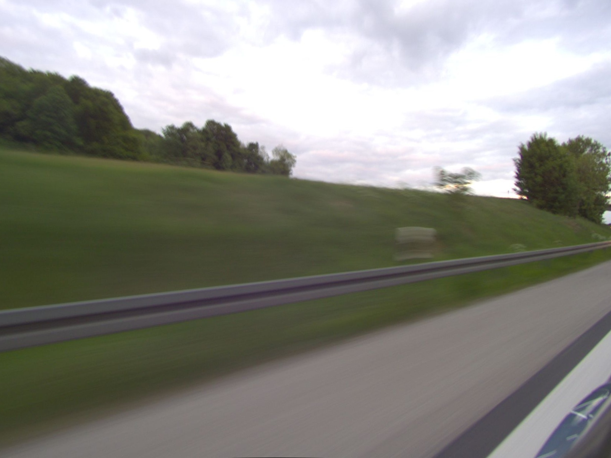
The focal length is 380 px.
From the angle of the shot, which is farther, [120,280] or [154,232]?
[154,232]

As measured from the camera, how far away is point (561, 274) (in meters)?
11.9

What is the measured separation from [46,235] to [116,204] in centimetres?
169

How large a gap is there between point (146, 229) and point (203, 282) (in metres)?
1.54

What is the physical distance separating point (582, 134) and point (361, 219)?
242 ft

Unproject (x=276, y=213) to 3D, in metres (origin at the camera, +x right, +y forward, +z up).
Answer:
(-0.87, 11.10, 0.44)

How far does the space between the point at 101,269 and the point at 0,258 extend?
139cm

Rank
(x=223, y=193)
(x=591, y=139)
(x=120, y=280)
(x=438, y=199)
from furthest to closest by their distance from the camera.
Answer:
(x=591, y=139) > (x=438, y=199) > (x=223, y=193) > (x=120, y=280)

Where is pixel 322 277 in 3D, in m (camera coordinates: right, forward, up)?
(0.35, 8.34, -1.01)

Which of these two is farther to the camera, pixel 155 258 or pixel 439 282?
pixel 439 282

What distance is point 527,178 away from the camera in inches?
1654

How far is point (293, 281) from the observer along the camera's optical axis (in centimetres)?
825

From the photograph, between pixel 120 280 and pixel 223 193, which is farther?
pixel 223 193

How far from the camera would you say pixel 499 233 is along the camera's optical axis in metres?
20.1

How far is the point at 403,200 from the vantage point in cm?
1832

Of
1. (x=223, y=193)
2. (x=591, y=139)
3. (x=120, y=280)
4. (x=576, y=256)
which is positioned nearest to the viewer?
(x=120, y=280)

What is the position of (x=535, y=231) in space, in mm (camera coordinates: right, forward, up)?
(15004, 26077, -123)

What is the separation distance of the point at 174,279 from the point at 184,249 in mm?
962

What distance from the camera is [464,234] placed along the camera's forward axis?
16755mm

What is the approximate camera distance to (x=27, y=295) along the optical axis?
512cm

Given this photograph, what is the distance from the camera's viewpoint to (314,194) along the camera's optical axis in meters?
14.0

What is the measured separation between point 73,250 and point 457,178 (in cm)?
1757

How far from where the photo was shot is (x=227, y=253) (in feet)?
26.2
